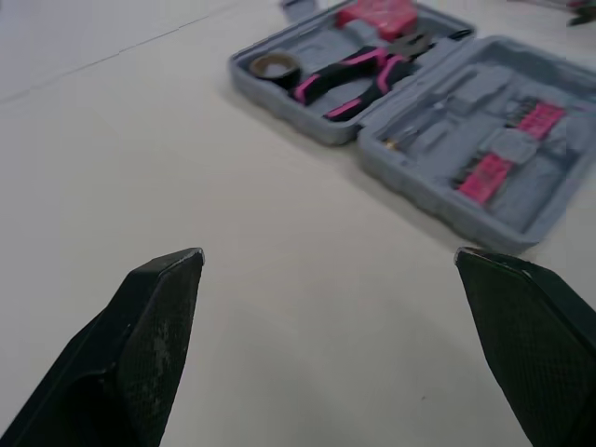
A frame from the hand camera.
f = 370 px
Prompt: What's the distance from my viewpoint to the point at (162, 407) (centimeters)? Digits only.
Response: 7.0

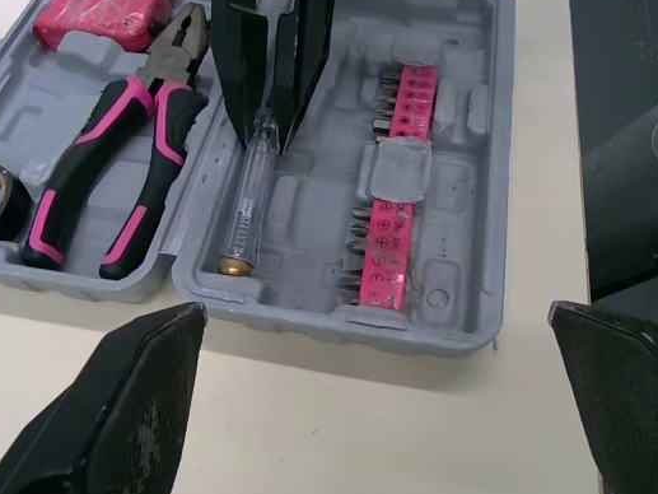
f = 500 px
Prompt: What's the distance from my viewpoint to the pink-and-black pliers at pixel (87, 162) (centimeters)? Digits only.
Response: 21.7

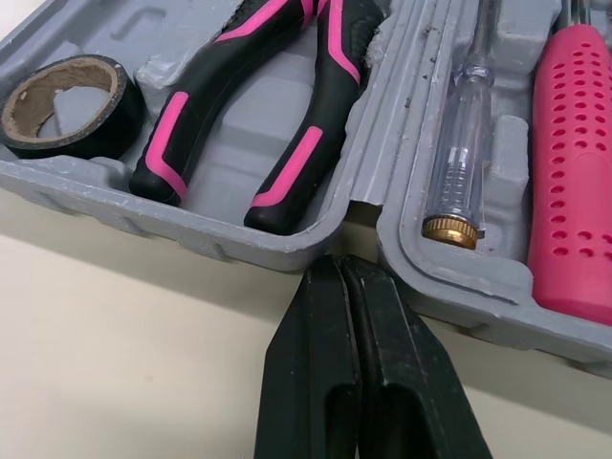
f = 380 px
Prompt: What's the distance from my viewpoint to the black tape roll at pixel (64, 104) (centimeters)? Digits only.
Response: 11.4

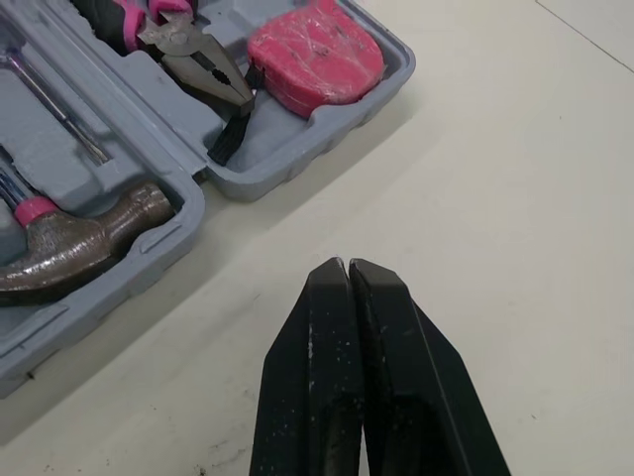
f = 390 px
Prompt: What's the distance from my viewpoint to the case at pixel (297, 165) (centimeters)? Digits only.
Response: 15.7

